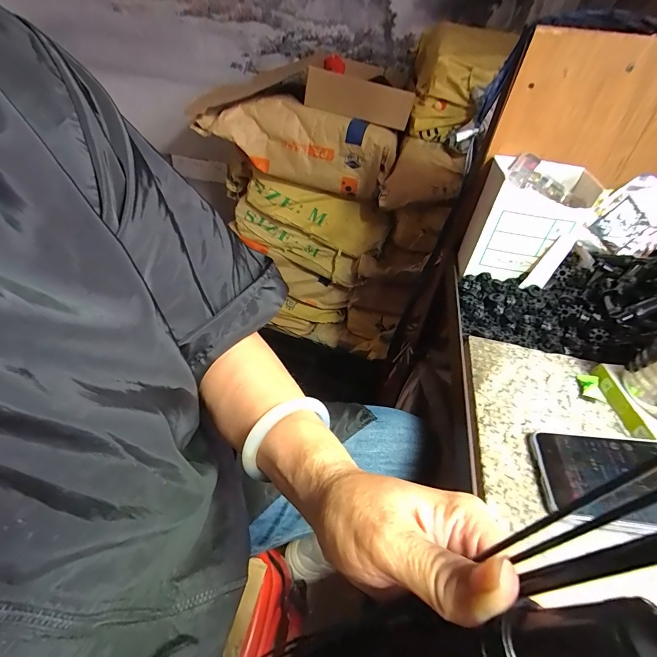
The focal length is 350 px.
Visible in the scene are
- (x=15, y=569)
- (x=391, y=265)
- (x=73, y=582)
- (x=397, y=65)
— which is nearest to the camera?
(x=15, y=569)

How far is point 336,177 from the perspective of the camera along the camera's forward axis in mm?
956

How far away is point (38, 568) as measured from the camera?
151mm

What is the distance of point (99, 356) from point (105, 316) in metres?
0.02

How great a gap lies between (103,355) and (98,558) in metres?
0.10

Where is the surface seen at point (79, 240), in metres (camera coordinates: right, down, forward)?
(-0.118, -0.042, 0.165)

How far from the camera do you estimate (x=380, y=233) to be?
1.05m

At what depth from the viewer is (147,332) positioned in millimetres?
202

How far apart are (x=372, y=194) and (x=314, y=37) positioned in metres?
0.69

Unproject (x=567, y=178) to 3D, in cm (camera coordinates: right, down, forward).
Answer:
(31.6, -19.9, 46.1)

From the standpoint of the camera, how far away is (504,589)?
104 mm

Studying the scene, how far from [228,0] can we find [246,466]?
5.282 ft

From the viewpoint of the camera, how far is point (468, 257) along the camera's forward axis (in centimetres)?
51.5

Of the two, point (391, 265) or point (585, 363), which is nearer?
point (585, 363)

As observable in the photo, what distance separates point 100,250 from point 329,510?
168 millimetres

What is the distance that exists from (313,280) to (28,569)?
46.50 inches

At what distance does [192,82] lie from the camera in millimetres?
1444

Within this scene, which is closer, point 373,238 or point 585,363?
point 585,363

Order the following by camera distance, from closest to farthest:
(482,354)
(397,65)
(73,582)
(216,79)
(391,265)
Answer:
(73,582) < (482,354) < (391,265) < (397,65) < (216,79)

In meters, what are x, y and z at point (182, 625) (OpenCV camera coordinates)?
(-0.105, 0.214, 0.251)

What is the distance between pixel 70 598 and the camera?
170 mm

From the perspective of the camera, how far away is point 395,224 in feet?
3.38

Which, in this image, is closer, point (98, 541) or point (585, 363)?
point (98, 541)
